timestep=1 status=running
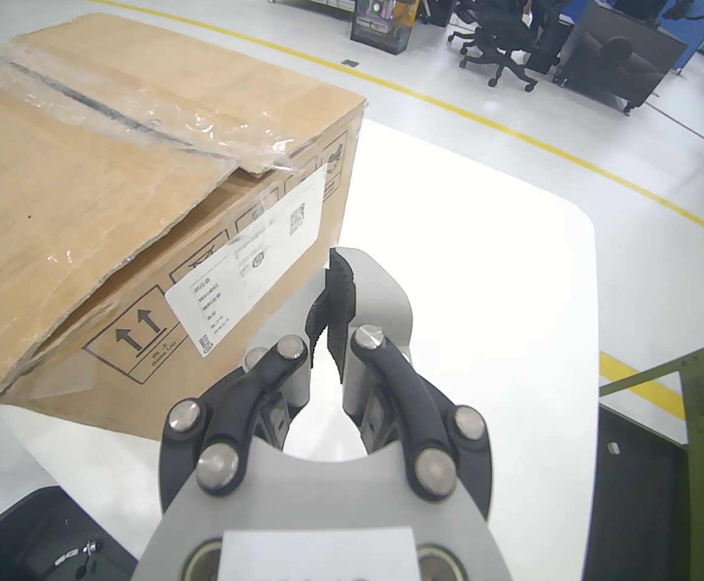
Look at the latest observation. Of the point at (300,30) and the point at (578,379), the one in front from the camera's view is the point at (578,379).
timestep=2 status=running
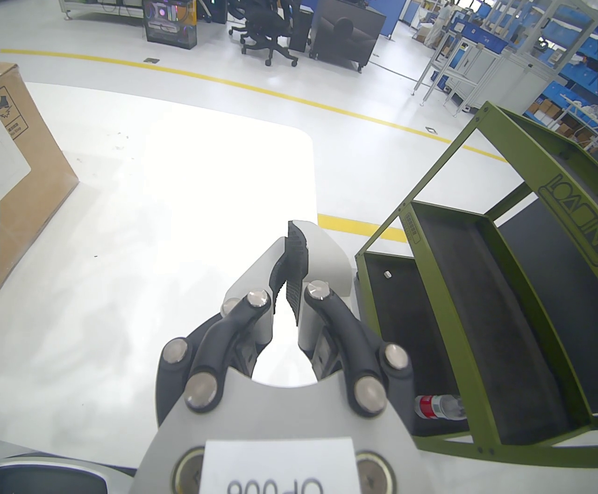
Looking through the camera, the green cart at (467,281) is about 0.630 m away.
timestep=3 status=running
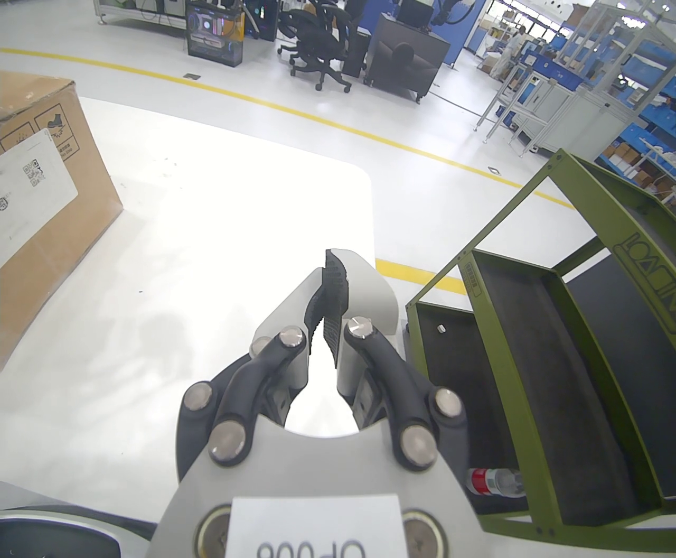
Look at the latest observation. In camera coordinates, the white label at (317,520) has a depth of 0.045 m.
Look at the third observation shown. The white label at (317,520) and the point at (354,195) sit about 0.502 m from each other.
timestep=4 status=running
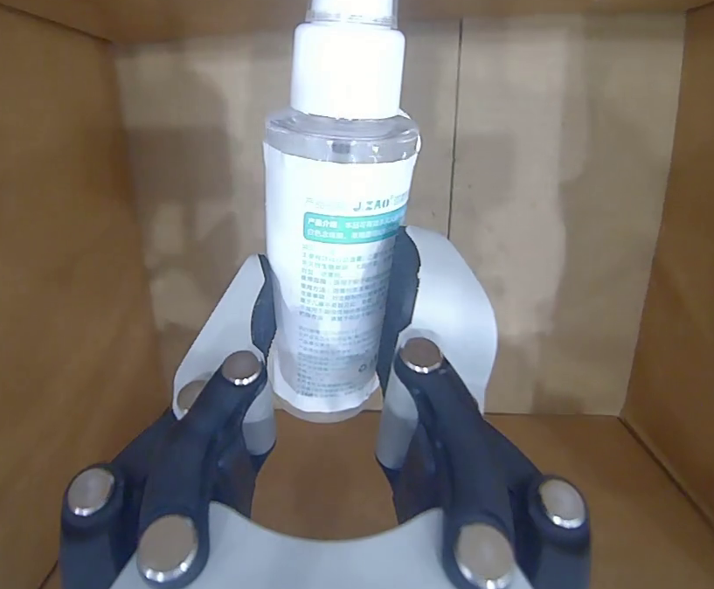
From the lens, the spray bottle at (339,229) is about 0.107 m away.
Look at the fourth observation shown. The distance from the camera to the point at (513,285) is 0.238 m.
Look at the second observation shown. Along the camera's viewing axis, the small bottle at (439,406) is 0.626 m out.
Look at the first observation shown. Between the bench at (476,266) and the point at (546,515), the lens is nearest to the point at (546,515).
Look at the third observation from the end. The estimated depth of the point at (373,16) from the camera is 2.483 m.
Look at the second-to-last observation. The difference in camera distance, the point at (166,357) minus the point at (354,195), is -0.239 m.
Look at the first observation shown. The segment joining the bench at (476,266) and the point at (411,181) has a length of 0.145 m.
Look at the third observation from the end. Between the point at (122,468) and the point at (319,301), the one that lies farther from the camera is the point at (122,468).
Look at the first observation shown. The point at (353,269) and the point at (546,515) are 0.257 m apart.
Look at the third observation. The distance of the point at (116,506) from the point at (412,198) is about 1.840 m.
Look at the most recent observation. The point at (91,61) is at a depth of 0.184 m.
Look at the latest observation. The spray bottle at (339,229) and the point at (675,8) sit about 0.199 m from each other.
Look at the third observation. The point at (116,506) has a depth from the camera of 0.188 m.
